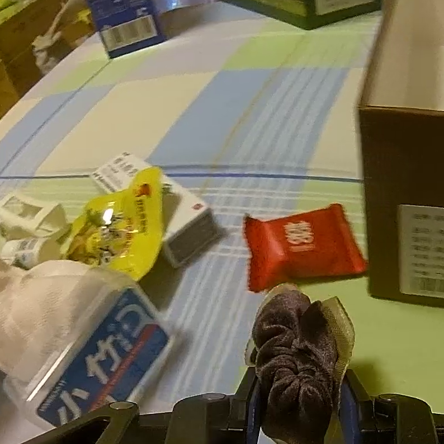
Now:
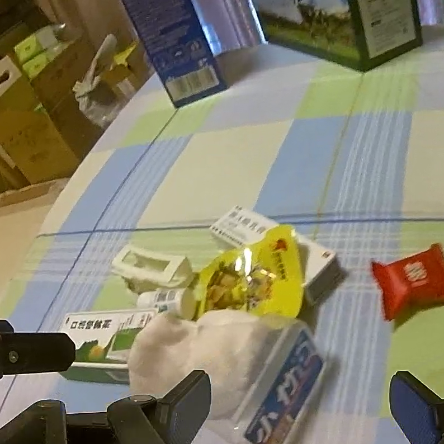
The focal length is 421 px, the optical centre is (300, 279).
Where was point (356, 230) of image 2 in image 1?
[250, 186]
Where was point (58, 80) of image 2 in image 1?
[20, 33]
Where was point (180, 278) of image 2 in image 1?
[54, 228]
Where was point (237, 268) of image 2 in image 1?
[105, 218]
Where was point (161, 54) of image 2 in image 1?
[99, 0]
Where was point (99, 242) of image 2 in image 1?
out of view
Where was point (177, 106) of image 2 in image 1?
[111, 56]
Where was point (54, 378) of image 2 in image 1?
out of view
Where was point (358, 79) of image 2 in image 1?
[300, 36]
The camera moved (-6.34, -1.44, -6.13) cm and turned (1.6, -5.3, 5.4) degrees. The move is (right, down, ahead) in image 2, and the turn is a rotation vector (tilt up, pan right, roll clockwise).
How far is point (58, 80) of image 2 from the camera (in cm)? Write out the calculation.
In image 1: (20, 33)
Lens distortion: too large to triangulate
Estimated depth ≈ 102.8 cm
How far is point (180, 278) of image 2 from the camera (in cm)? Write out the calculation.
In image 1: (54, 228)
Lens distortion: too large to triangulate
Estimated depth ≈ 36.2 cm
